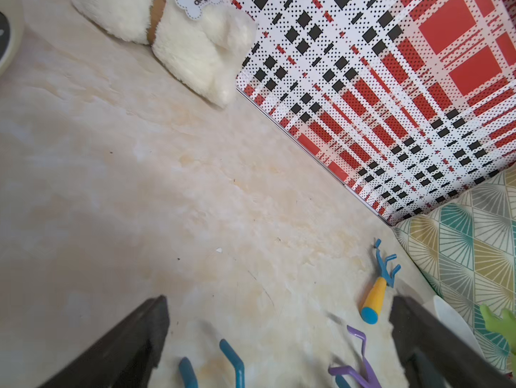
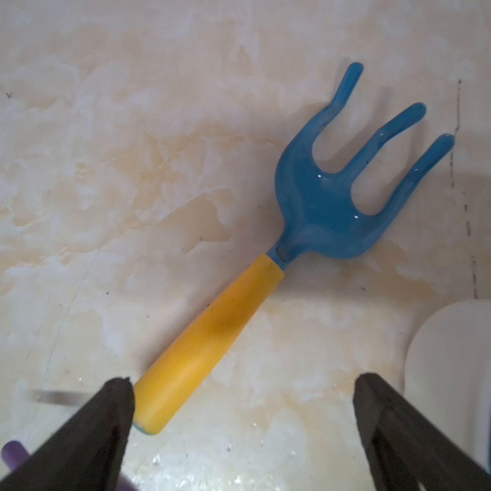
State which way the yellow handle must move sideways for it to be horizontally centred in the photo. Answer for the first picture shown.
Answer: Left.
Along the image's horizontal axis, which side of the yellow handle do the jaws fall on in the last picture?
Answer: Right.
